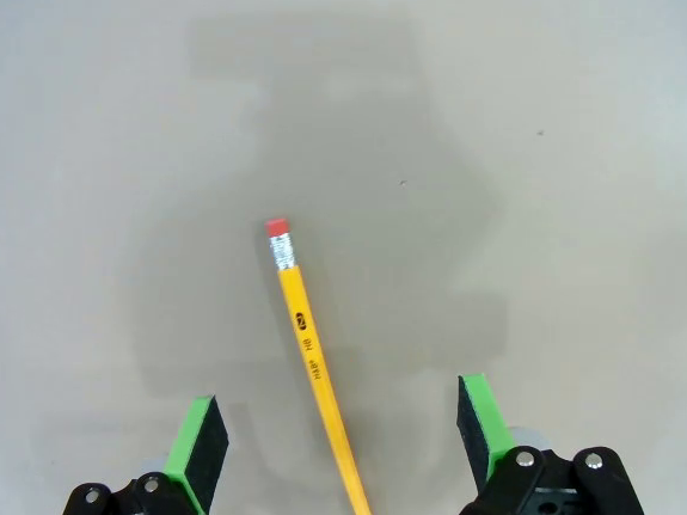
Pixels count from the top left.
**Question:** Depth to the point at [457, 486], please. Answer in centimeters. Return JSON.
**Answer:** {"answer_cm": 19.9}

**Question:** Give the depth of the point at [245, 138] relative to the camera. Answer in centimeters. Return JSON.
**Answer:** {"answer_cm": 14.4}

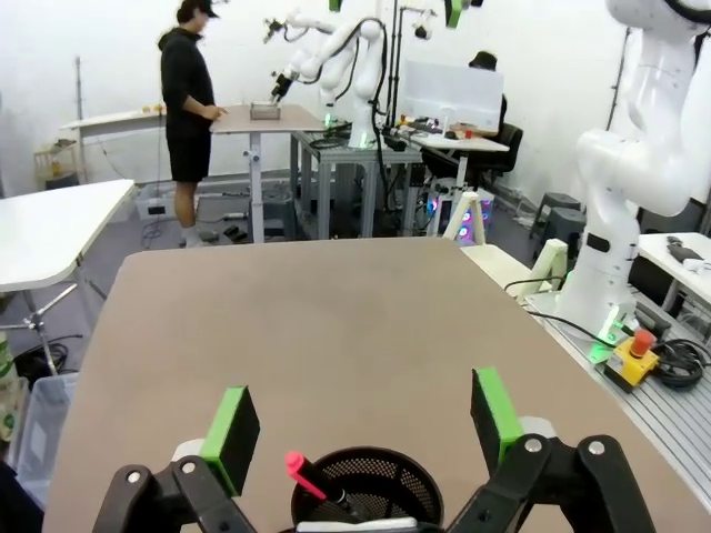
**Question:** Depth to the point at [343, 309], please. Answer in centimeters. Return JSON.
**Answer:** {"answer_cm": 53.4}

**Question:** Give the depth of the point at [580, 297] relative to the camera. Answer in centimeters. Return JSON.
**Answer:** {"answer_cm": 70.7}

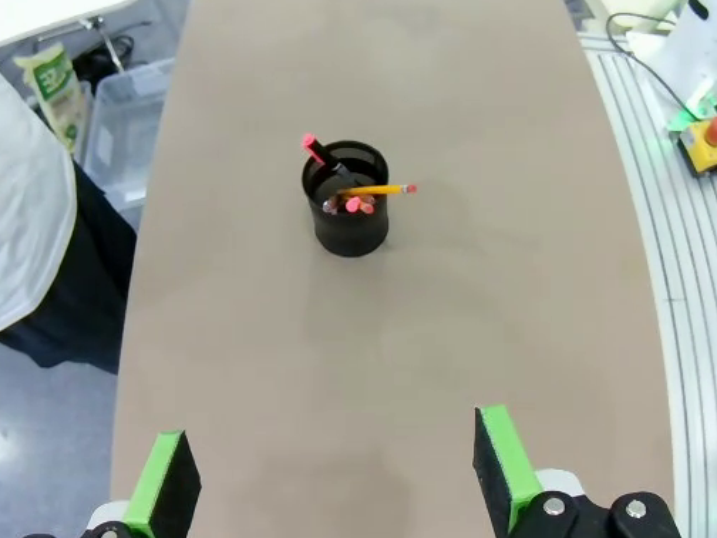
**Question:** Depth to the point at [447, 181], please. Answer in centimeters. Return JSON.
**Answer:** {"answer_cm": 59.0}

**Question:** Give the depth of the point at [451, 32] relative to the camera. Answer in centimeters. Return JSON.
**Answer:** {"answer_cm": 68.0}

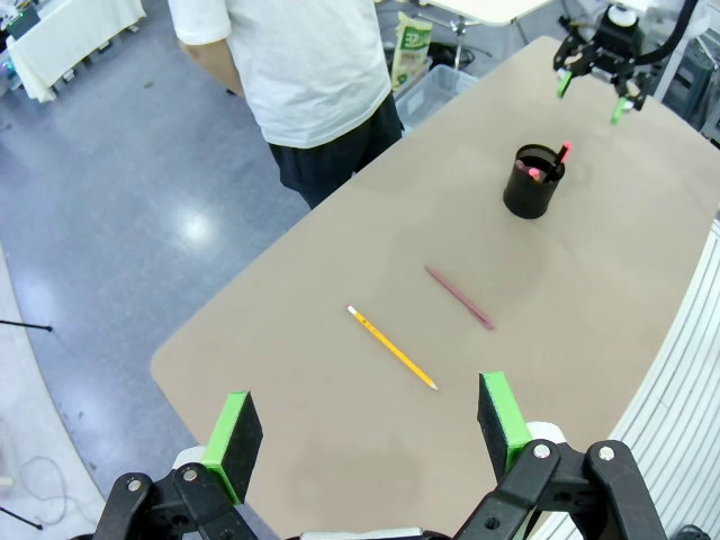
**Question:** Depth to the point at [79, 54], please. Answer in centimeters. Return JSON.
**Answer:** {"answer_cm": 256.6}

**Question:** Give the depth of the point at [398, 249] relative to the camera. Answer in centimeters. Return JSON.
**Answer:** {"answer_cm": 65.3}

